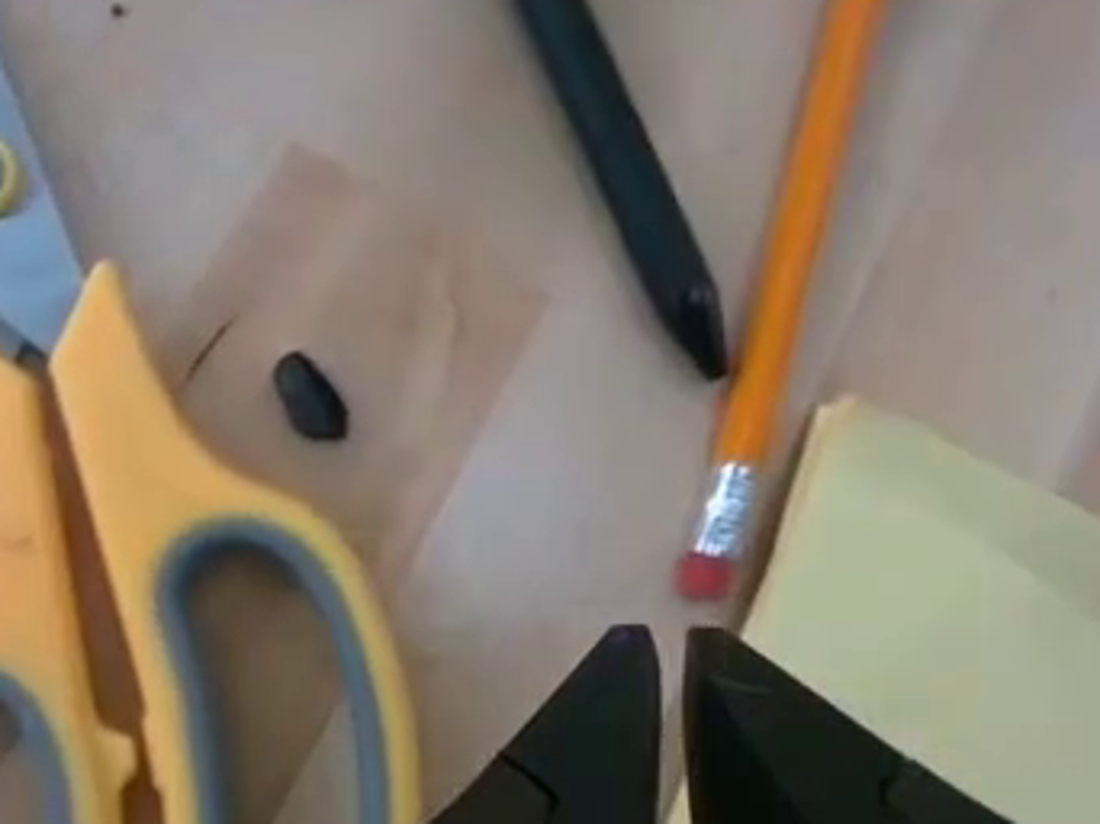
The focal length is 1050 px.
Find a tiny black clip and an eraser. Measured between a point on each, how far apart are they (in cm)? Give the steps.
Tiny black clip: pixel (307, 387), depth ≈ 14.5 cm
Eraser: pixel (712, 564), depth ≈ 15.8 cm
Difference across the image ≈ 6.3 cm
Depth difference = 15.8 − 14.5 = 1.3 cm
Straight-line distance = √(difference across the image² + depth difference²) = √(6.3² + 1.3²) = 6.4 cm
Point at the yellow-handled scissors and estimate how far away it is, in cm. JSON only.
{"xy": [56, 597], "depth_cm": 12.8}
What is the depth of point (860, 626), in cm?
16.6
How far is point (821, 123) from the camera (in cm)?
16.8
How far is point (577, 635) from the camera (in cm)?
15.5
